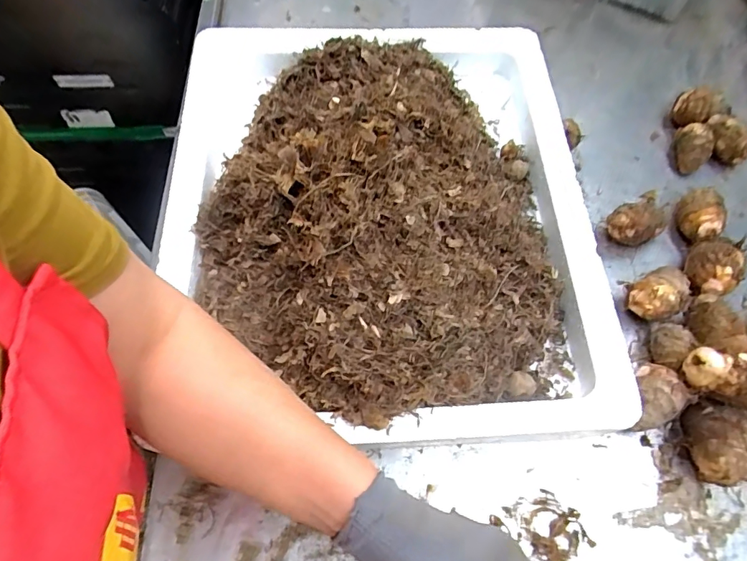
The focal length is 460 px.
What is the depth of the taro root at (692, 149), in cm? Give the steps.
Edges: (690, 123), (690, 174)
Real span ≈ 5.8 cm
Span in the image = 174 - 123 = 51 px
Depth = focal length × real span / span in the image = 460 × 5.8 / 51 = 52.3 cm
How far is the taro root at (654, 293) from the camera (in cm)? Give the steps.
Edges: (626, 293), (691, 292)
Real span ≈ 6.0 cm
Span in the image = √((691 - 626)² + (293 - 292)²) = 65 px
Depth = focal length × real span / span in the image = 460 × 6.0 / 65 = 42.5 cm
